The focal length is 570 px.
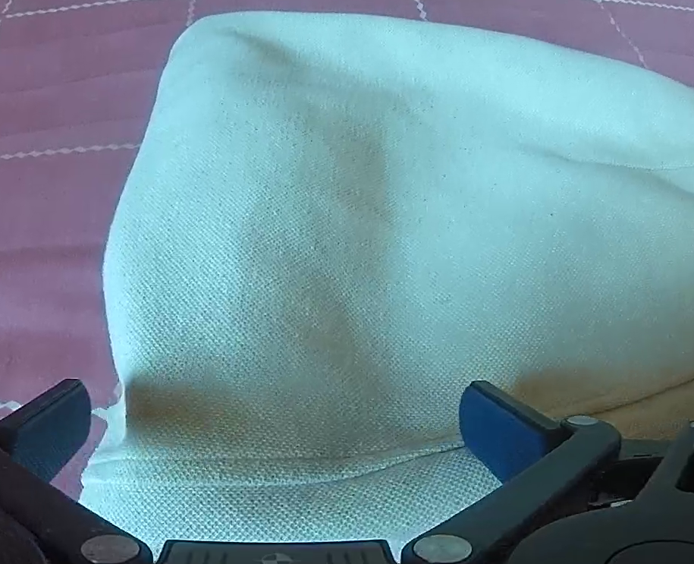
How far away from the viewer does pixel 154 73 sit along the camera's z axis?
32.2 cm

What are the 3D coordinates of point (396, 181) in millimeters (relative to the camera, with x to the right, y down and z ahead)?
(20, -41, 228)

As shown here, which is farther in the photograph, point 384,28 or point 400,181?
point 384,28

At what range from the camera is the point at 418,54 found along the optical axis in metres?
0.272

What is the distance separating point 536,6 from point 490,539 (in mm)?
416

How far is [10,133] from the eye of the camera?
11.56 inches

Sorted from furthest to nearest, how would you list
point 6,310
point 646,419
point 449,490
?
1. point 6,310
2. point 646,419
3. point 449,490

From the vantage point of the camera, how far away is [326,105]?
0.822 feet

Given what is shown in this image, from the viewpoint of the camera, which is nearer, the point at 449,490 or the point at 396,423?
the point at 449,490

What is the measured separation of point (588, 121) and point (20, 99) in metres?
0.333

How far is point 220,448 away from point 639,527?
11.8 cm

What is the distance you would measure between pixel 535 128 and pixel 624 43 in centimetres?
20.1

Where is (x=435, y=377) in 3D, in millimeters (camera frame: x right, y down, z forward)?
(29, 30, 179)

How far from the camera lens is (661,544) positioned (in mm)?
61

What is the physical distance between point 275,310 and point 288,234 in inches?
1.26

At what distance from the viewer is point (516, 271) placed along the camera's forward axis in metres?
0.205

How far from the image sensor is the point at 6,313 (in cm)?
22.0

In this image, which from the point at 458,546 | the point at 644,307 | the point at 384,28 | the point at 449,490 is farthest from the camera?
the point at 384,28

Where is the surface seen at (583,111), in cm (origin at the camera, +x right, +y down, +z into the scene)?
(11.3, -7.7, 24.3)

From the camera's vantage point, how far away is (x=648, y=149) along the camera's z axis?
0.231m

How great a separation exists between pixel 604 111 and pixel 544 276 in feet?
0.324

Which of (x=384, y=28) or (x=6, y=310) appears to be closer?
(x=6, y=310)

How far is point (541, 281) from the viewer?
201 mm
